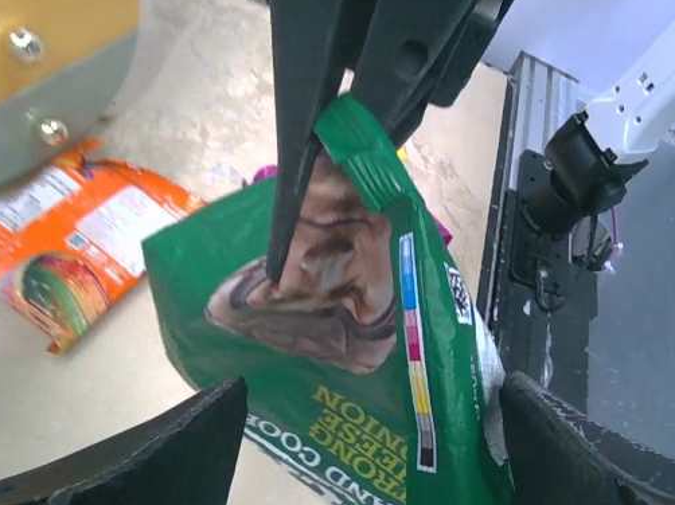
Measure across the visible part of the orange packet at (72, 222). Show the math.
Physical size ≈ 14.2 cm
Edge pixels: (3, 297), (128, 164)
Size in the image = sqrt((128 - 3)^2 + (297 - 164)^2) = 183 px
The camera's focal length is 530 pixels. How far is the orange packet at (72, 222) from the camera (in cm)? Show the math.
Depth = focal length * physical size / size in the image = 530 * 14.2 / 183 = 41.1 cm
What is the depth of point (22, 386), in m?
0.367
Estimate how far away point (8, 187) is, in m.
0.394
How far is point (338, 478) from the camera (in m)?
0.211
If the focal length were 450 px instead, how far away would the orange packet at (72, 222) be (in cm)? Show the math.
Depth = focal length * physical size / size in the image = 450 * 14.2 / 183 = 34.9 cm
